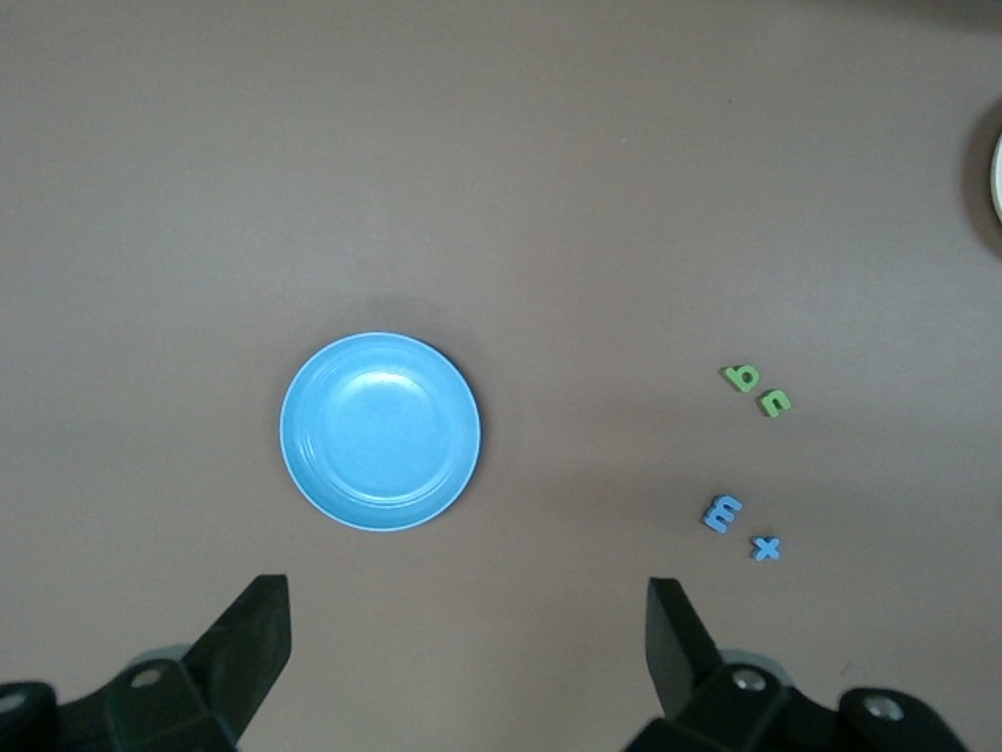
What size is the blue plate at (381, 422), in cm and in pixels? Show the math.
True size ≈ 19.9 cm
Edges: (380, 332), (380, 530)
Size in the image = 530 - 332 = 198 px
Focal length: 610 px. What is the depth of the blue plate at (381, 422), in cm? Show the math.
Distance = focal length * true size / size in the image = 610 * 19.9 / 198 = 61.3 cm
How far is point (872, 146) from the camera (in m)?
0.59
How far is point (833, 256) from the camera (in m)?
0.60
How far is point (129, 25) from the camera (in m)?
0.59
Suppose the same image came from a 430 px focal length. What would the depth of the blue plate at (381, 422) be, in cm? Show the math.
Distance = focal length * true size / size in the image = 430 * 19.9 / 198 = 43.2 cm
